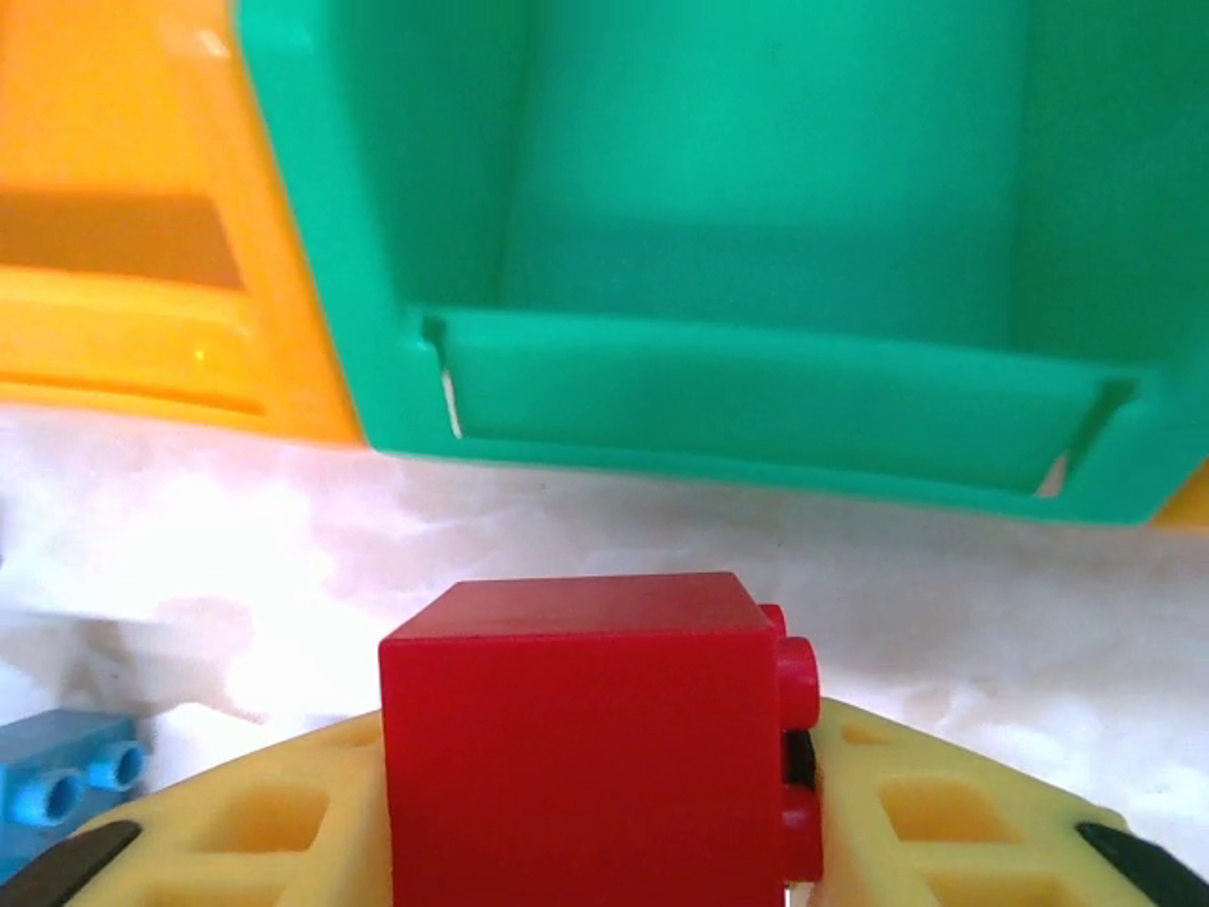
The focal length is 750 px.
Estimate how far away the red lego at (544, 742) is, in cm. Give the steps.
Actual size ≈ 3.9 cm
Endpoints: (385, 745), (785, 739)
Size in the image = √((785 - 385)² + (745 - 739)²) = 400 px
Distance from the camera = focal length · actual size / size in the image = 750 · 3.9 / 400 = 7.3 cm
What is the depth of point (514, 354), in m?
0.105
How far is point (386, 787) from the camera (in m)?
0.072
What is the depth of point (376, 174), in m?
0.090
